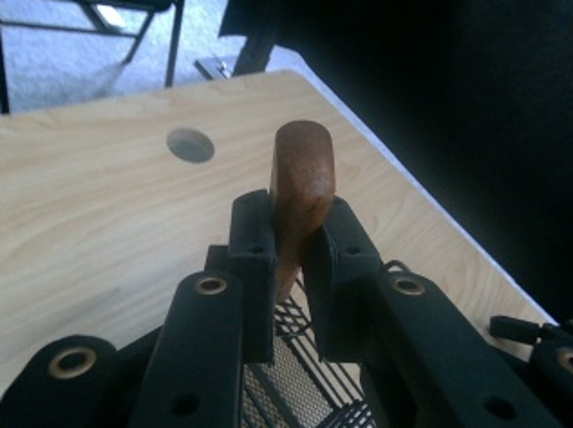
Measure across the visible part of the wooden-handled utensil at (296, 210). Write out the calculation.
True size ≈ 1.2 cm
Edge pixels: (273, 210), (328, 210)
Size in pixels = 328 - 273 = 55 px
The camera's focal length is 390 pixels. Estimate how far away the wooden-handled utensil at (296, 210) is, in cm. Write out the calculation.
Depth = focal length * true size / size in pixels = 390 * 1.2 / 55 = 8.5 cm
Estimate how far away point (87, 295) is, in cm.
27.4
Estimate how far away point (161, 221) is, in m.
0.334
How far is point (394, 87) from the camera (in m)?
1.310
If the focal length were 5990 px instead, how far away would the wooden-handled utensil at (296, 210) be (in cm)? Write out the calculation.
Depth = focal length * true size / size in pixels = 5990 * 1.2 / 55 = 130.7 cm
